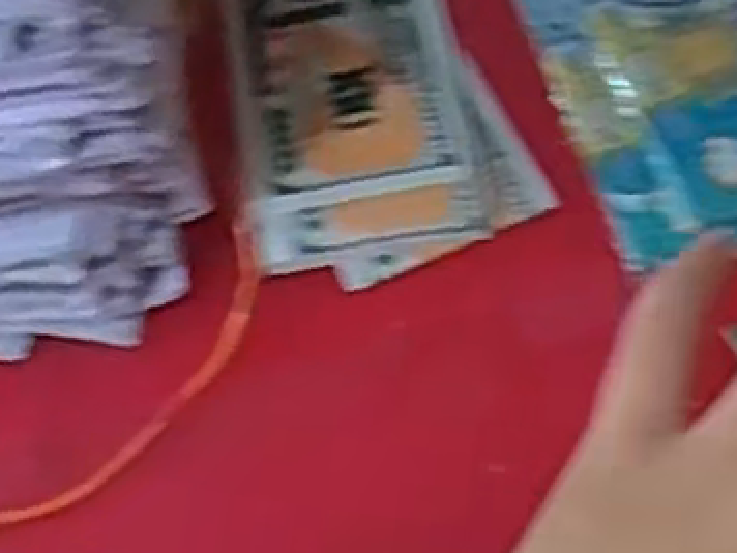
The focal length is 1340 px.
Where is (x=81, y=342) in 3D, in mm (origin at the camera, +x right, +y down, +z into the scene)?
(-77, 18, 359)

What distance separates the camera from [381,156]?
37.4 cm

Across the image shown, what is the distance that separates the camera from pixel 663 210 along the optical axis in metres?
0.365

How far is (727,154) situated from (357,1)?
0.390 ft

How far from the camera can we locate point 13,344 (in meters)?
0.357

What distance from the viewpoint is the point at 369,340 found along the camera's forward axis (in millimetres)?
360

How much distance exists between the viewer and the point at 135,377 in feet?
1.168

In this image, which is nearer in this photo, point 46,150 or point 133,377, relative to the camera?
point 46,150

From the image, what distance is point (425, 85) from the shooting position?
1.265 feet

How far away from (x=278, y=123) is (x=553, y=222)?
0.083 m

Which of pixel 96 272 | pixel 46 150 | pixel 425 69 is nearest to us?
pixel 46 150

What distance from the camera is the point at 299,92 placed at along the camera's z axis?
0.387 m

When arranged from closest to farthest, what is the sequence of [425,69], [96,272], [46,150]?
[46,150] → [96,272] → [425,69]

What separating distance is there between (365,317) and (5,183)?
101 millimetres

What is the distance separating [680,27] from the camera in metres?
0.390

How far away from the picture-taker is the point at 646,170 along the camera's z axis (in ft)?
1.220

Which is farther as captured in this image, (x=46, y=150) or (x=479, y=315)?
(x=479, y=315)

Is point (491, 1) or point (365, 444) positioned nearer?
point (365, 444)

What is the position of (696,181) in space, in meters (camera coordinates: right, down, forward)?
(0.090, -0.026, 0.367)

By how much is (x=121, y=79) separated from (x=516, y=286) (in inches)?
4.76

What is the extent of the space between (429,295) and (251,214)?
54 mm

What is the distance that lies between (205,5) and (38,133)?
109 mm

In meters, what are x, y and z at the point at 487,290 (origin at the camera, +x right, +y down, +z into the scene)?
(0.032, 0.004, 0.363)
